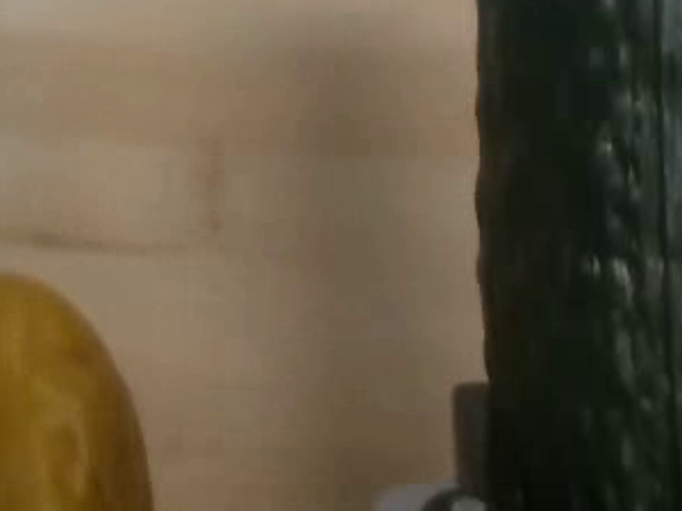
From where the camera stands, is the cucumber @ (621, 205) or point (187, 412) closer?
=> The cucumber @ (621, 205).
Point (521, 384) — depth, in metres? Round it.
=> 0.16 m.
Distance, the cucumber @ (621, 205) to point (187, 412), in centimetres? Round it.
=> 14 cm.
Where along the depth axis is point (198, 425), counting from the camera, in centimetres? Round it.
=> 27 cm.
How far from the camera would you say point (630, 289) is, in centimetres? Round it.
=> 15 cm.
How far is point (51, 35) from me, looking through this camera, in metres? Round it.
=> 0.29 m.
